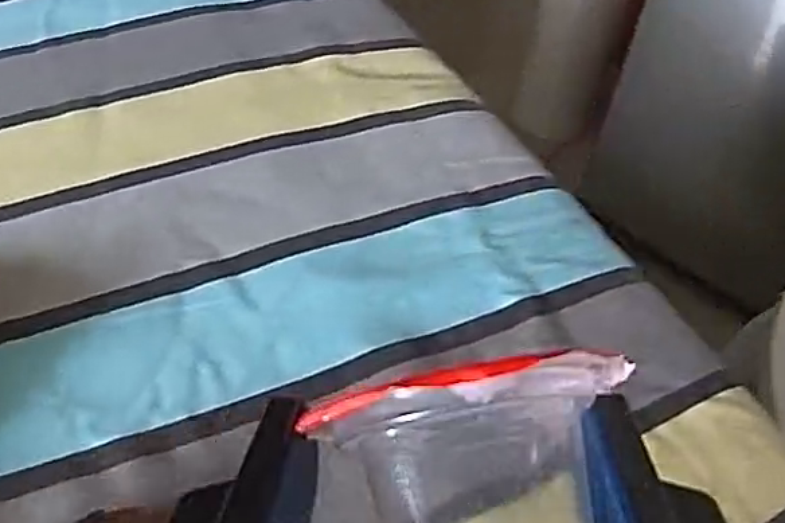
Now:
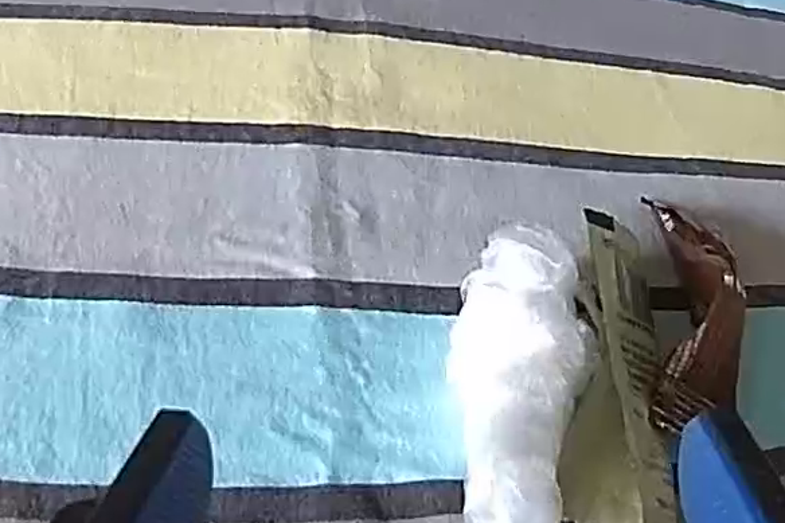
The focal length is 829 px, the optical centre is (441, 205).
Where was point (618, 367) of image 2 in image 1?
out of view
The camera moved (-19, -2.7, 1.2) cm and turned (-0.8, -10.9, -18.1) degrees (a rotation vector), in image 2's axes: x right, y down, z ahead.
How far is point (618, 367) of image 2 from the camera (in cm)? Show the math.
Same point in image 1: out of view, so can't triangulate
Estimated depth ≈ 17.2 cm
